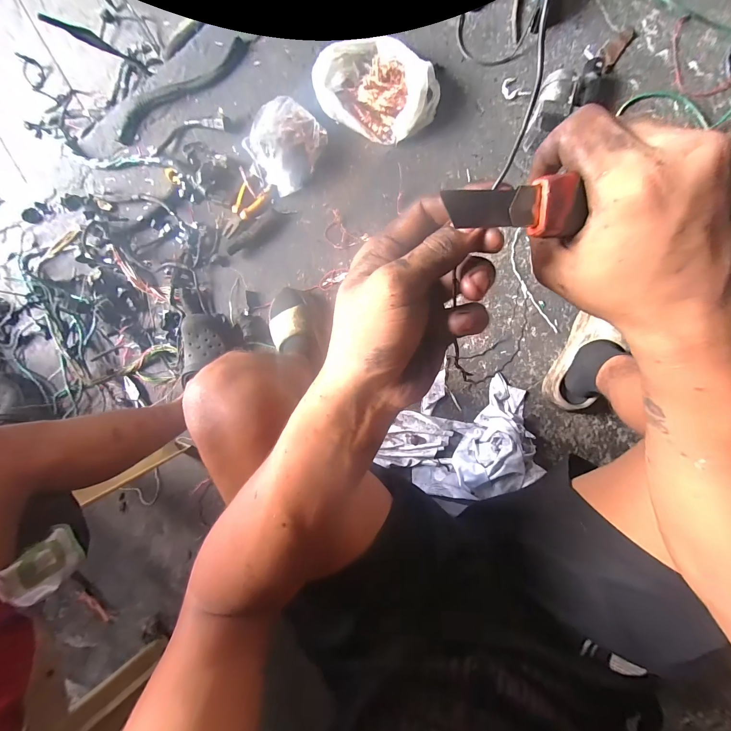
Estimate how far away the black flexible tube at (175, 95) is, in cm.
77.2
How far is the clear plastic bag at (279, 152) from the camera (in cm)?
70.9
